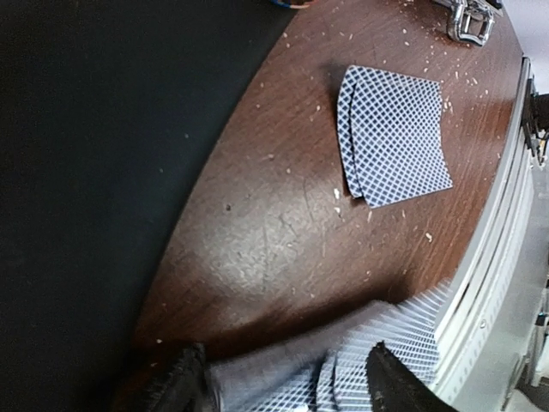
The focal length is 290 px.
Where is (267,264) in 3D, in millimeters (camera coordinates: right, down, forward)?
(-6, 19, 109)

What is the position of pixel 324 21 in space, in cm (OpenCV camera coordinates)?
(2.1, -9.4, 11.9)

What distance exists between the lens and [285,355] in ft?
0.347

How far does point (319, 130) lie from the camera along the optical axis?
119 mm

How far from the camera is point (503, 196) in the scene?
0.252m

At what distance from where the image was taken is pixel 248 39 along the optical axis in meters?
0.094

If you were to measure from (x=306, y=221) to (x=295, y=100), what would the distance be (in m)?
0.050

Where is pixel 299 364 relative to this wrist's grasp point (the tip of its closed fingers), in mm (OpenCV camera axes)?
(6, 7, 11)

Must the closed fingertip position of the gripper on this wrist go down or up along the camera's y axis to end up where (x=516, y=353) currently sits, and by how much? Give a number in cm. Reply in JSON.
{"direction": "down", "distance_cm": 21.8}

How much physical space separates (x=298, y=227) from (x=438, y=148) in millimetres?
117

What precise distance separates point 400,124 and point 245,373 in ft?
0.462

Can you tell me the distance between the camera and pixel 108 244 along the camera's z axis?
0.072m

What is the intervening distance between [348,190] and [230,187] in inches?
2.21

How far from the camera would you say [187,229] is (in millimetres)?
93

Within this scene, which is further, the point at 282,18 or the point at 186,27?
the point at 282,18

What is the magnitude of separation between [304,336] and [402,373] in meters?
0.054

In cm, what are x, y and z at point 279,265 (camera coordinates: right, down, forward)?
(-0.1, 2.0, 11.2)

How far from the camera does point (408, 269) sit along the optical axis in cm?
15.7

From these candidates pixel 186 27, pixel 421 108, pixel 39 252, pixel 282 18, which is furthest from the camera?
pixel 421 108

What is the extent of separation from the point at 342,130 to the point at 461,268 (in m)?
0.160

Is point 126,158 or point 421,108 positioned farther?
point 421,108

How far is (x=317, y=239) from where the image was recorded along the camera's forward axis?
0.396 feet

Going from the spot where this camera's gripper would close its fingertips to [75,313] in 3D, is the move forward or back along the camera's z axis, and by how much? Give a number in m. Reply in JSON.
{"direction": "back", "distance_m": 0.028}

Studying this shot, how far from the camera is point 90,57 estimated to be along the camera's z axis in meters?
0.067

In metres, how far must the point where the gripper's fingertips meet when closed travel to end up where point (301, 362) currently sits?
0.015

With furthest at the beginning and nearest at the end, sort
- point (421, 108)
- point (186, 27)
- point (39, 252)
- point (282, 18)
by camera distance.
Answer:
1. point (421, 108)
2. point (282, 18)
3. point (186, 27)
4. point (39, 252)

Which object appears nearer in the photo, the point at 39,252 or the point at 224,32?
the point at 39,252
